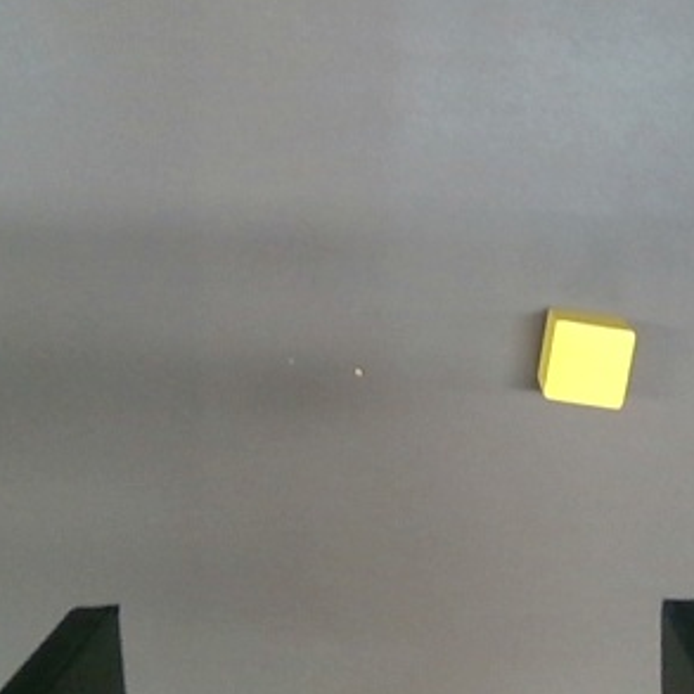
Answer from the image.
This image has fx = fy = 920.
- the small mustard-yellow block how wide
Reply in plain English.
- It's about 5.4 centimeters across.
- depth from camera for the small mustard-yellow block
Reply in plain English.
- 55.8 centimeters from the camera.
